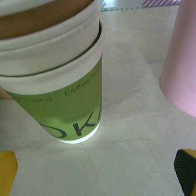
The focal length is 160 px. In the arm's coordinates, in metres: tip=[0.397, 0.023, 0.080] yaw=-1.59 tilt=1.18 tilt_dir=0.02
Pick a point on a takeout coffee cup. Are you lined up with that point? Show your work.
Takeout coffee cup: at (67, 94)
Where the gripper would land if it went straight down: (104, 187)
Offset right in the image ~ -0.016 m
Offset up in the image ~ 0.034 m
Image right, in the arm's axes = (cos(yaw), sin(yaw)) = (cos(-1.59), sin(-1.59)) = (-0.019, -1.000)
Image up, in the arm's axes = (-sin(yaw), cos(yaw)) = (1.000, -0.019)
Move = offset right * image right + offset up * image up = -0.016 * (-0.019, -1.000) + 0.034 * (1.000, -0.019) = (0.034, 0.015) m
Target = tip + move = (0.397, 0.023) + (0.034, 0.015) = (0.431, 0.038) m
Distance to move = sqrt(0.034**2 + 0.015**2) = 0.037 m
Lined up (within 0.02 m)? 0.037 >= 0.02, so no
